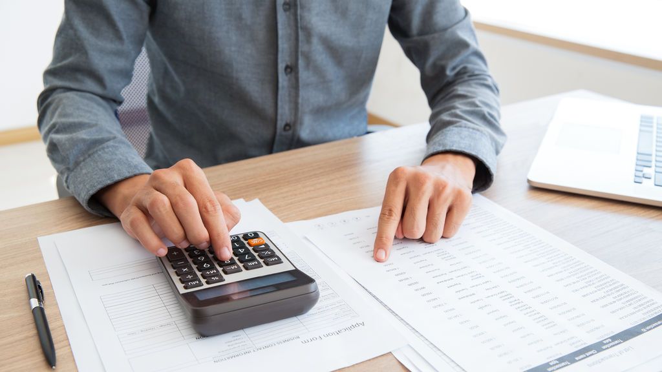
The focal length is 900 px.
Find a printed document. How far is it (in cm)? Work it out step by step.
Position in the image: (164, 329)
Edge pixels: (55, 287), (405, 342)
Size in pixels = sqrt((405 - 55)**2 + (342 - 287)**2) = 354 px
Physical size ~ 26.4 cm
Depth = focal length * physical size / size in pixels = 900 * 26.4 / 354 = 67.1 cm
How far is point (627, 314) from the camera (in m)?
0.690
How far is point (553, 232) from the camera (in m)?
0.820
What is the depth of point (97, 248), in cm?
76.8
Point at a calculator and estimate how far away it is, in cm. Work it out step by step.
Position in the image: (238, 285)
Edge pixels: (168, 281), (318, 289)
Size in pixels = sqrt((318 - 168)**2 + (289 - 281)**2) = 150 px
Physical size ~ 11.3 cm
Depth = focal length * physical size / size in pixels = 900 * 11.3 / 150 = 67.8 cm
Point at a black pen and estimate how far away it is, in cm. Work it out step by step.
Position in the image: (40, 318)
Edge pixels: (30, 273), (53, 369)
Size in pixels = sqrt((53 - 30)**2 + (369 - 273)**2) = 99 px
Physical size ~ 7.3 cm
Depth = focal length * physical size / size in pixels = 900 * 7.3 / 99 = 66.4 cm
